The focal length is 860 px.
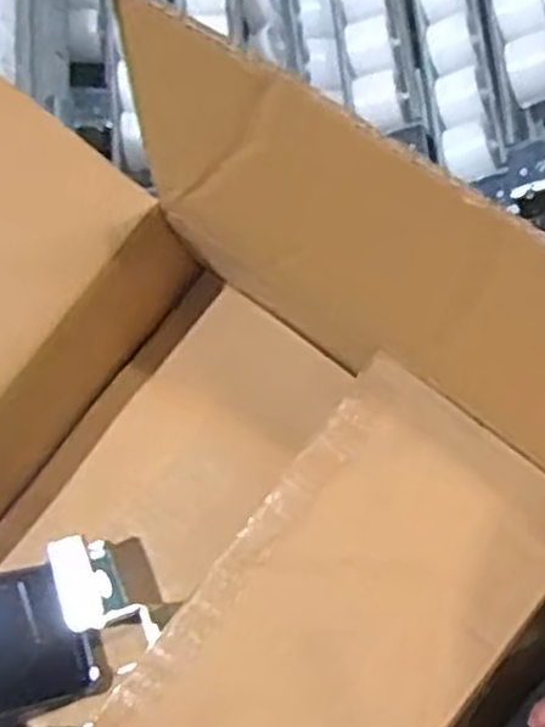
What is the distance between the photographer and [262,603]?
425 millimetres

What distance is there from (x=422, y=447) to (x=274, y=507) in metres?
0.08

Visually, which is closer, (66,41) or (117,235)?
(117,235)

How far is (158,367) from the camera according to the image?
547 mm

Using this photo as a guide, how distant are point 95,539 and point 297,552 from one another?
5.76 inches

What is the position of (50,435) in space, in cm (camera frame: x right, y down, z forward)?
(-13.0, 4.6, 53.6)

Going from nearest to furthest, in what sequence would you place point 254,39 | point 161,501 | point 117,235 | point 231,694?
point 231,694
point 117,235
point 161,501
point 254,39

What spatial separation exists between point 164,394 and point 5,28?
277 millimetres

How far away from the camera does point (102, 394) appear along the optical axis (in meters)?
0.55

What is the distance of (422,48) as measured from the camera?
54.8 centimetres

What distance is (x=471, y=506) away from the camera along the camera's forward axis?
412 mm

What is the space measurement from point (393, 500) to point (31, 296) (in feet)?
0.70

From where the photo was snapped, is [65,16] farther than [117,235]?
Yes

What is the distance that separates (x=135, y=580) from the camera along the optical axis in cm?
50.5

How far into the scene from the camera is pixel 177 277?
1.768ft

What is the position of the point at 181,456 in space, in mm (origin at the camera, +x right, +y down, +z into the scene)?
(-53, 58, 531)

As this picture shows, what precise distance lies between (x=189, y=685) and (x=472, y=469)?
17.7 cm

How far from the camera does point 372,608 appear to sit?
0.41m

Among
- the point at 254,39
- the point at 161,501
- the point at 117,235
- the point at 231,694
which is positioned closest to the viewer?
the point at 231,694

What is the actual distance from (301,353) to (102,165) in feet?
0.48

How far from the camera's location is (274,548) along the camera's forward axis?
42.9 cm

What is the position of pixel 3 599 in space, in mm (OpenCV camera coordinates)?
(-150, 135, 497)
